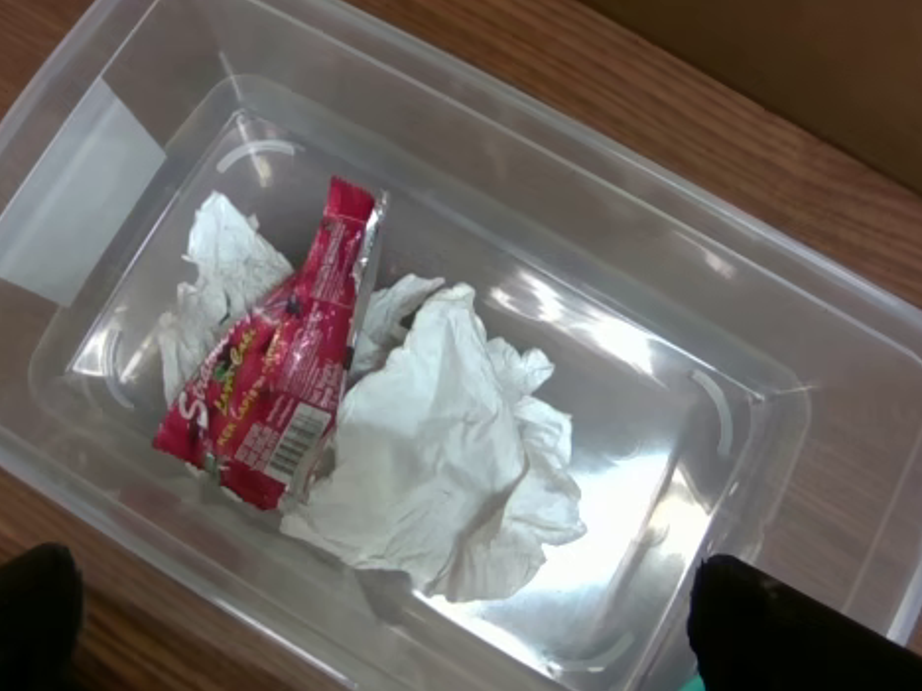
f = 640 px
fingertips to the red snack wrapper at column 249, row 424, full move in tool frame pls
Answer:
5.7 cm to the left, 7.0 cm down and 15.3 cm forward
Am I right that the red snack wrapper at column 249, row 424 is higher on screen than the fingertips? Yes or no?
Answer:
yes
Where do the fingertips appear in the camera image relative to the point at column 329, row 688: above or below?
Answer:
above
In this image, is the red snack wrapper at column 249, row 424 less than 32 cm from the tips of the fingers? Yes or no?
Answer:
yes
